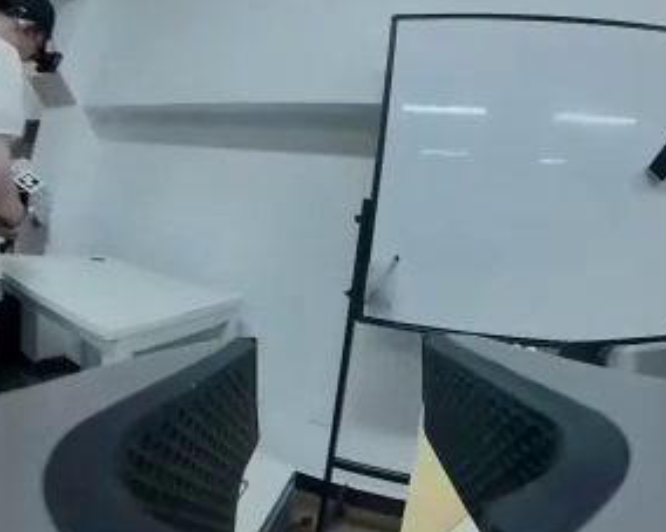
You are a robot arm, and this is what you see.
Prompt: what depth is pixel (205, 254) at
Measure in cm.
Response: 150.1 cm or so.

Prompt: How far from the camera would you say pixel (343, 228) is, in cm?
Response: Approximately 129.5 cm.

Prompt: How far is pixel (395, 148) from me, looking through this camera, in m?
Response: About 0.915 m.

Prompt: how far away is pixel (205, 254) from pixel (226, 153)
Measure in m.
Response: They're about 0.443 m apart.

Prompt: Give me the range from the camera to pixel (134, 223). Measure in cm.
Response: I'd estimate 163.4 cm.

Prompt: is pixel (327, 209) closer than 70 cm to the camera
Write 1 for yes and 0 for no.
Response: 0

